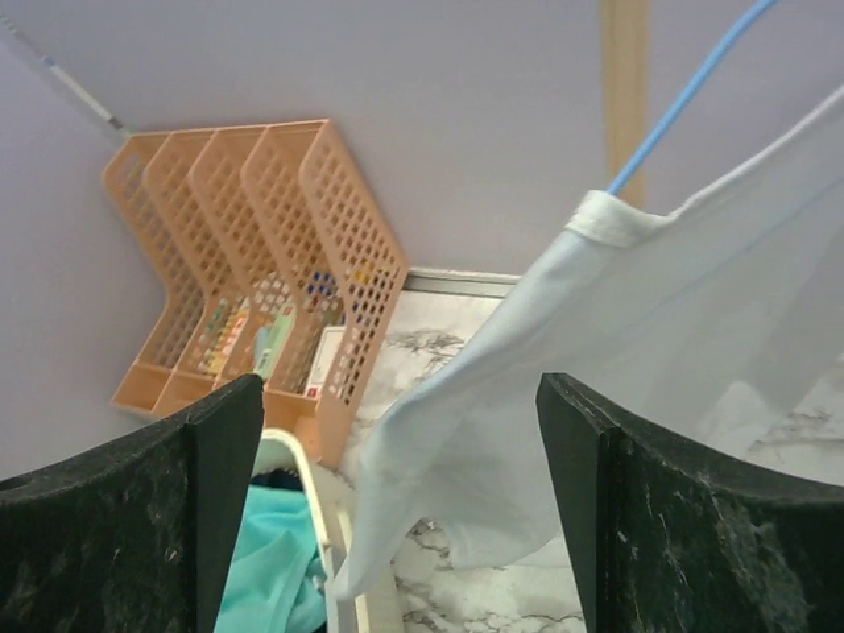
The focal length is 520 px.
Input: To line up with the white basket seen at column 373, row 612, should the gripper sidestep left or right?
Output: left
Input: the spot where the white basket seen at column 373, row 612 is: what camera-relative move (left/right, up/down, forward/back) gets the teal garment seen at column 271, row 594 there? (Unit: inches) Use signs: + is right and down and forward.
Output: (3.3, 1.0, 0.7)
